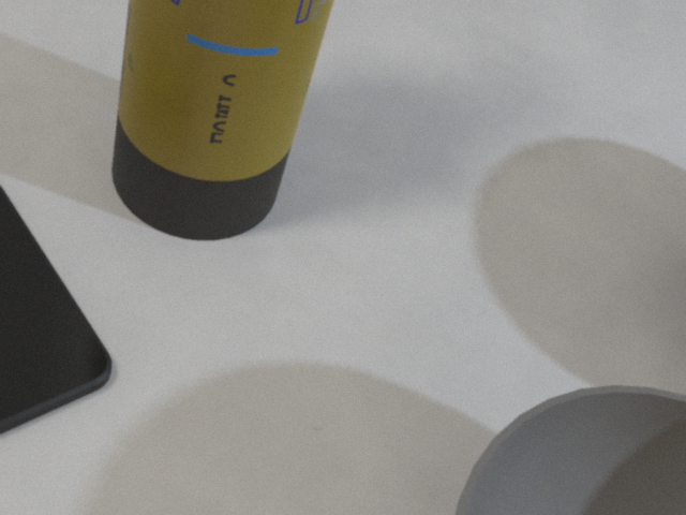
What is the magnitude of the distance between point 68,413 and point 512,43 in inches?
13.28

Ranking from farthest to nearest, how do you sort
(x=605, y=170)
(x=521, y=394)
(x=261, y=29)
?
(x=605, y=170) > (x=521, y=394) > (x=261, y=29)

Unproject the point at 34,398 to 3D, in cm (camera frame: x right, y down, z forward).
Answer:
(-11.3, 5.2, 38.6)

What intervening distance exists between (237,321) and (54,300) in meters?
0.07

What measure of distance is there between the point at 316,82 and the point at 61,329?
20.2cm

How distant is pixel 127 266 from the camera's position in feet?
1.45

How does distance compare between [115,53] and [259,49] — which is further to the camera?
[115,53]

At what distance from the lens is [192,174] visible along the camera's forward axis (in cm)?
42.5

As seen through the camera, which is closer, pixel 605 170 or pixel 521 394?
pixel 521 394

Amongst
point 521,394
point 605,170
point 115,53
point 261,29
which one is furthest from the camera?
point 605,170

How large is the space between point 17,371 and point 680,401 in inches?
9.80

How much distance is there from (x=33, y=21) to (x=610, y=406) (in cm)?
32.8

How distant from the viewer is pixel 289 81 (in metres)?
0.40

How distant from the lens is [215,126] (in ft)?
1.32

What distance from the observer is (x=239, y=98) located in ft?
1.29

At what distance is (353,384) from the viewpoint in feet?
1.42

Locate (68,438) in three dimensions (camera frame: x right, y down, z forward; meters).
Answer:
(-0.102, 0.067, 0.389)

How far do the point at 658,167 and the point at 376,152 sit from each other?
0.16 m

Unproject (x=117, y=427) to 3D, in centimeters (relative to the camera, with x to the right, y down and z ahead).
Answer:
(-8.5, 6.4, 39.6)

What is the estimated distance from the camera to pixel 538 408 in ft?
1.25

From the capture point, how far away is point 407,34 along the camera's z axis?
0.58 m

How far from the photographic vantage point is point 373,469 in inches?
16.20
